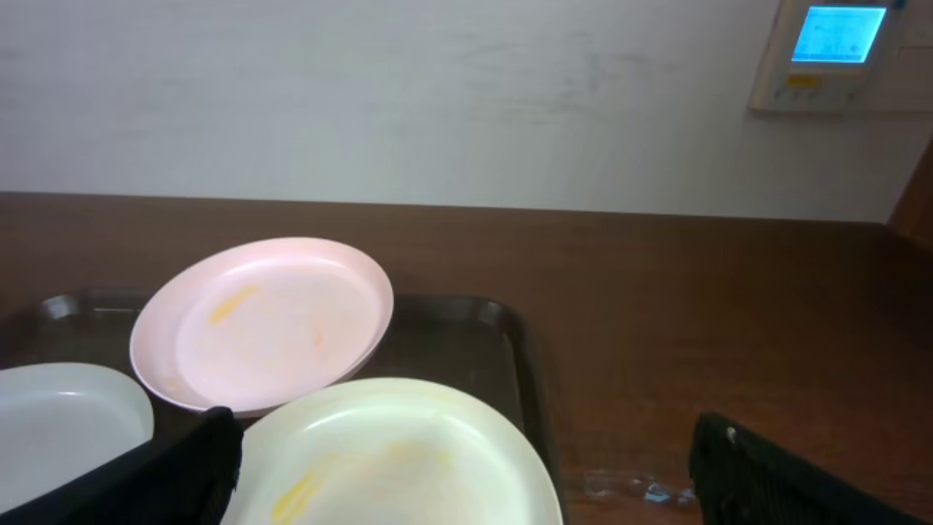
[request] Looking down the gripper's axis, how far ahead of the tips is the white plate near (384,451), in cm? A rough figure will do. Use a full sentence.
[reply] In the pointing direction, the distance still to close between the jaws and the white plate near (384,451) is 14 cm.
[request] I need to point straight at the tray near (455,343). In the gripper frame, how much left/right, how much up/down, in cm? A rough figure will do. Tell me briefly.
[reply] Shift 1 cm to the left and 15 cm down.
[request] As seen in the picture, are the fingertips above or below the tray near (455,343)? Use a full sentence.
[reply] In the picture, the fingertips are below the tray near (455,343).
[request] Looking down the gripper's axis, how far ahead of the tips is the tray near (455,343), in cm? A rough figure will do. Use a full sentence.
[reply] In the pointing direction, the distance still to close between the jaws and the tray near (455,343) is 25 cm.
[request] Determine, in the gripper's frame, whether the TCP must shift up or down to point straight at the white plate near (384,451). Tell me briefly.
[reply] It's down.
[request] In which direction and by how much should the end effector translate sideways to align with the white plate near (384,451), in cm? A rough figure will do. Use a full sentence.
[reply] The lateral offset of the white plate near (384,451) from the gripper fingertips is 5 cm to the left.
